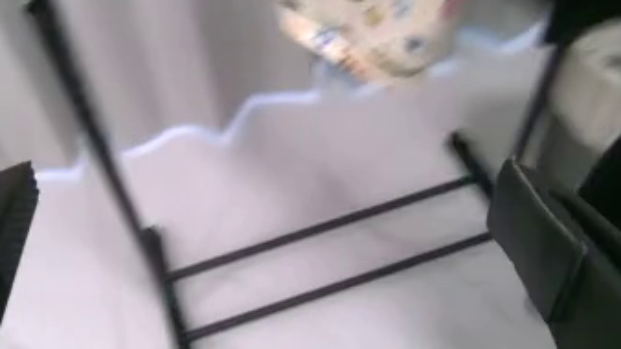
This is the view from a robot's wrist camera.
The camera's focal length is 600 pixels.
Operator: How much extra depth does point (259,123) have over point (103,59)? Answer in m. Roughly is fine. Tell me briefly.
Robot: It's 0.2 metres farther away.
Operator: Guess how far point (206,281) is from the lens. Answer in m. Roughly is fine. Tell me briefly.
Robot: It's 1.2 metres away.
Operator: How far into the scene is point (414,131), counting from the camera? Answer in m. Roughly is fine. Tell me briefly.
Robot: Approximately 1.5 metres.
Operator: Is point (98,70) less than 0.6 metres from the camera? (Y/N)
Robot: N
